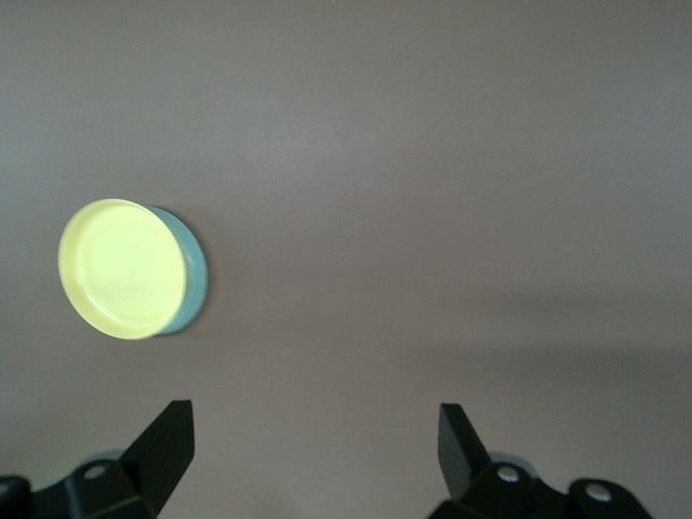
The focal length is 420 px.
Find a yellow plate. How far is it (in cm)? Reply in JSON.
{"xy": [121, 262], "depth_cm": 56.5}
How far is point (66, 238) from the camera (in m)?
0.558
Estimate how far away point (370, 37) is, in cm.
48.0
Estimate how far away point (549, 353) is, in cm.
49.3
